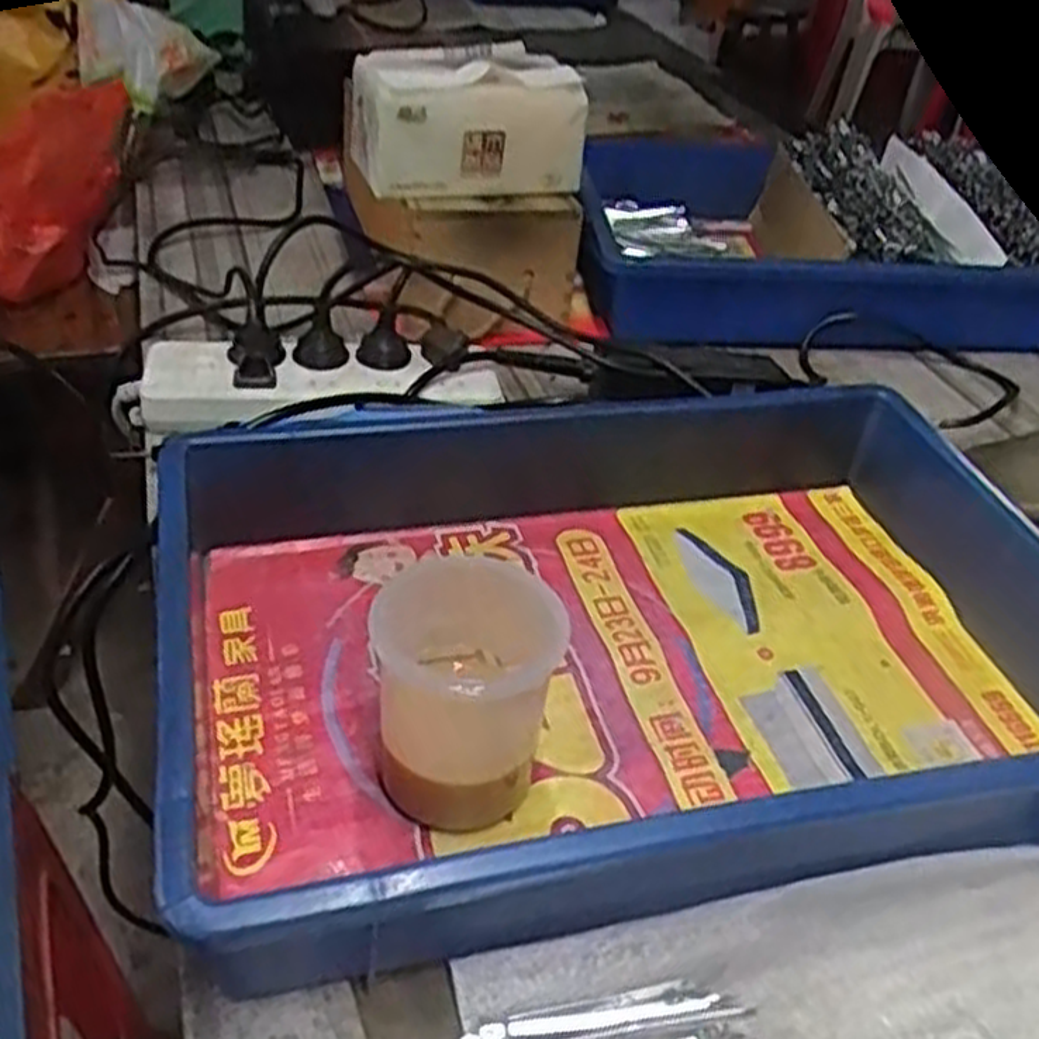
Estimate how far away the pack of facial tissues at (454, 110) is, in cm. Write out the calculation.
Endpoints: (349, 125), (587, 118)
Physical span ≈ 16.9 cm
Apparent span = sqrt((587 - 349)^2 + (125 - 118)^2) = 238 px
Focal length ≈ 1050 px
Depth = focal length * physical span / apparent span = 1050 * 16.9 / 238 = 74.6 cm
